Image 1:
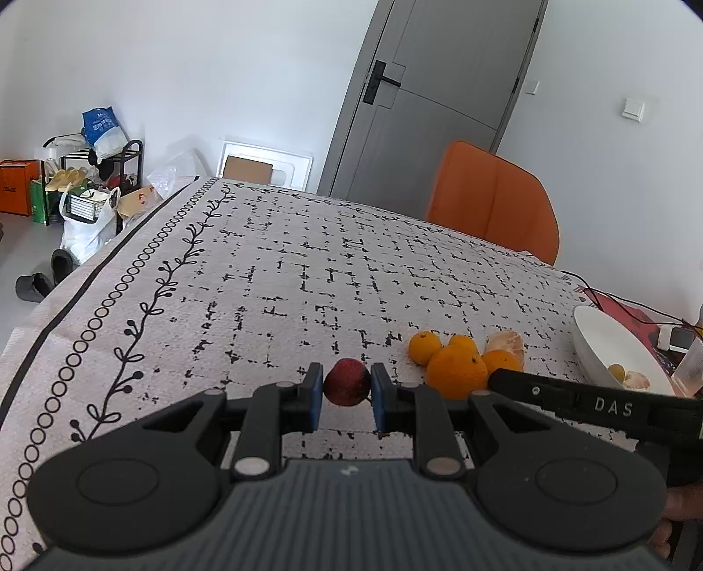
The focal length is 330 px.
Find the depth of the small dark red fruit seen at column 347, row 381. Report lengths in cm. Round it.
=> 13
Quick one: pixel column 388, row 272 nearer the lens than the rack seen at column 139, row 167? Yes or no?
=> Yes
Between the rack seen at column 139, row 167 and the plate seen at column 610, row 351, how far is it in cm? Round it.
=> 196
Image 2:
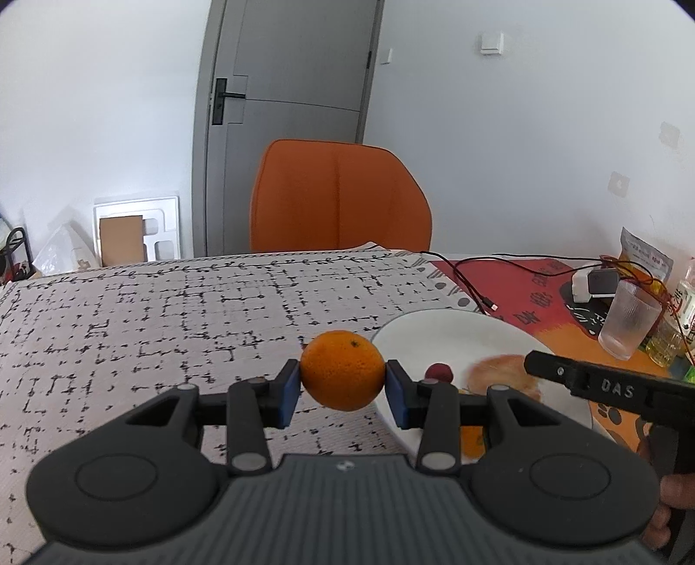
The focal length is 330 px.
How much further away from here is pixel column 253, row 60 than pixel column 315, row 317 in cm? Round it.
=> 86
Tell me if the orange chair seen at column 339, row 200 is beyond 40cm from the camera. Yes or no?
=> Yes
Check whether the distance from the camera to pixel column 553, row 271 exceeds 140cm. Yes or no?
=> No
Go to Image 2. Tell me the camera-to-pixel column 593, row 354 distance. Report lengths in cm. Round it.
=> 35
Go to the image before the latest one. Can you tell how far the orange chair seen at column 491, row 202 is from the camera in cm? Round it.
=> 80
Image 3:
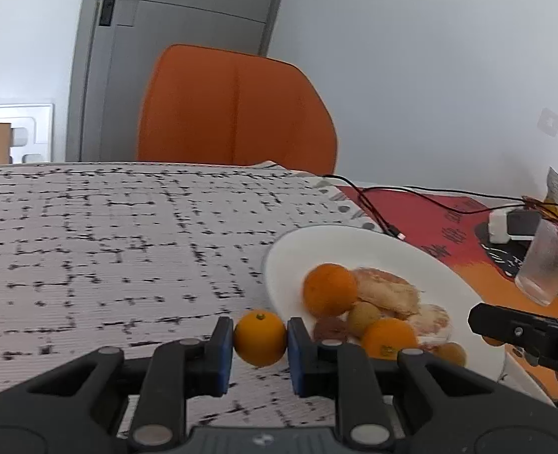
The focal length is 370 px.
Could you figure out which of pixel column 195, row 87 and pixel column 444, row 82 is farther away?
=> pixel column 444, row 82
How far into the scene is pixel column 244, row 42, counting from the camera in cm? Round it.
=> 158
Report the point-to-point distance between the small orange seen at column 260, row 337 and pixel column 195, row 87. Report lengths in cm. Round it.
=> 65
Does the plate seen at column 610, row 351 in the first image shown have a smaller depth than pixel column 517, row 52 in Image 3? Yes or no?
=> Yes
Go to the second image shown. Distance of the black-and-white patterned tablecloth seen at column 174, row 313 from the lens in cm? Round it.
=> 30
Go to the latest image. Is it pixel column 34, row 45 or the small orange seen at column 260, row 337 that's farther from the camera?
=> pixel column 34, row 45
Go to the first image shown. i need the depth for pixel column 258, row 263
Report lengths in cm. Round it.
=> 28
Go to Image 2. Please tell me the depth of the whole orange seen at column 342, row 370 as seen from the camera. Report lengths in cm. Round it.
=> 13
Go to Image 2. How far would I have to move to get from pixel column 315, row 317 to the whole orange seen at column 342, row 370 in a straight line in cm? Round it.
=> 21
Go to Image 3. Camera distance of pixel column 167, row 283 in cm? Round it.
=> 27
